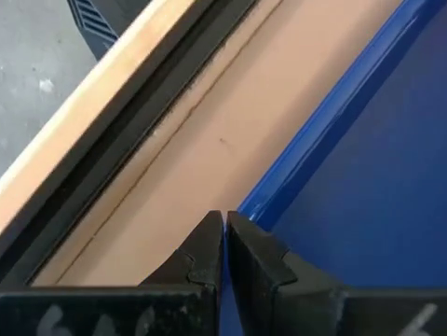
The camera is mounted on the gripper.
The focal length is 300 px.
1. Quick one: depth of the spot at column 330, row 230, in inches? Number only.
6.3
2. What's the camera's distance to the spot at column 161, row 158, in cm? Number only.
15.1
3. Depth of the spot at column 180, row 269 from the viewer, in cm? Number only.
6.4
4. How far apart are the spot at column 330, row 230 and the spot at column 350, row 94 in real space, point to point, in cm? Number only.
6.8
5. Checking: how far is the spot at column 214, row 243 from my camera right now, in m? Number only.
0.077
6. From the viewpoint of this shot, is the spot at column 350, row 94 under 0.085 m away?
No.
